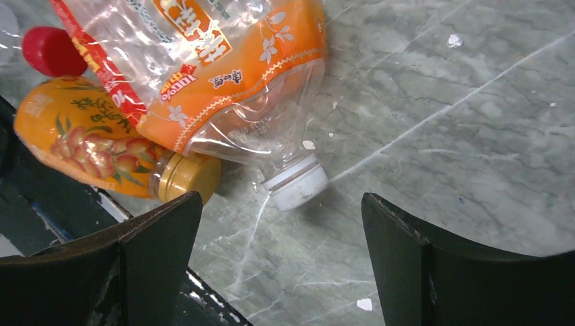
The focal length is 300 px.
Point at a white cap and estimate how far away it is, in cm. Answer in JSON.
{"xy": [304, 176], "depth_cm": 13.7}
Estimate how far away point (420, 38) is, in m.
0.154
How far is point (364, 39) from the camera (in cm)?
16.2
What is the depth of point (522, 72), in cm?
14.2
